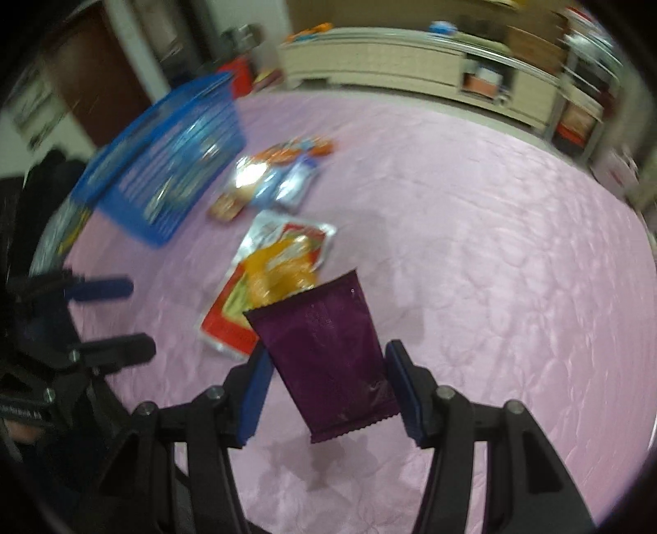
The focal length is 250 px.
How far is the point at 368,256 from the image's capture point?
0.716 feet

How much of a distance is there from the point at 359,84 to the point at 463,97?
2.060 ft

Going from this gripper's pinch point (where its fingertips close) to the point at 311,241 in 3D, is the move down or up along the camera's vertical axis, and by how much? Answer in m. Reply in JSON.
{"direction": "up", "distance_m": 0.071}

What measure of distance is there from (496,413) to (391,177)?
0.25 metres

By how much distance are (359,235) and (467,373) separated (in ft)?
0.50

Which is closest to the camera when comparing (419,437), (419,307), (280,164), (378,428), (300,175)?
(419,437)

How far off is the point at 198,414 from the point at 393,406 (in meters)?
0.09

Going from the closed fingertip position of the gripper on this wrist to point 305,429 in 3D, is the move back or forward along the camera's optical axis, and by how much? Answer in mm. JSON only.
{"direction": "forward", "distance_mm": 32}

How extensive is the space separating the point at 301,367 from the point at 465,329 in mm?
140

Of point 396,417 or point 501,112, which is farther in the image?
point 501,112

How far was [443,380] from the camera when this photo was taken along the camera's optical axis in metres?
0.16

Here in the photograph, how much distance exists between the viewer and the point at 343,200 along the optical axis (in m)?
0.25

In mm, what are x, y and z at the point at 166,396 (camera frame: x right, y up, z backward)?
(-155, -110, -183)

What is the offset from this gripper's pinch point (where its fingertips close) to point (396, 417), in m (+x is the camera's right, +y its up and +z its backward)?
(0.046, -0.062, -0.027)

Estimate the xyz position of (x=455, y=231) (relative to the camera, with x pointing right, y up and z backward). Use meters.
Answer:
(0.121, 0.046, -0.217)

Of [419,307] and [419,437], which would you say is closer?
[419,437]

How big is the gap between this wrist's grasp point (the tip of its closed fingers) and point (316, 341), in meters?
0.03

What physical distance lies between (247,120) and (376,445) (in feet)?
1.68

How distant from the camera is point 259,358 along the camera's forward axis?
0.10 metres

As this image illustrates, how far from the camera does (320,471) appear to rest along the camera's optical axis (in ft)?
0.47

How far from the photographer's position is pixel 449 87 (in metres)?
0.96

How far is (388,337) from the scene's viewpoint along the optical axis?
18.4cm

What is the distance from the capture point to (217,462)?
0.05m

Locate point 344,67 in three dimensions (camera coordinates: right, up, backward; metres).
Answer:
(0.087, 1.263, -1.103)

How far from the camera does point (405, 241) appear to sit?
22.0cm

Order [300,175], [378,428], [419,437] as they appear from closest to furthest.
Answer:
[419,437]
[378,428]
[300,175]
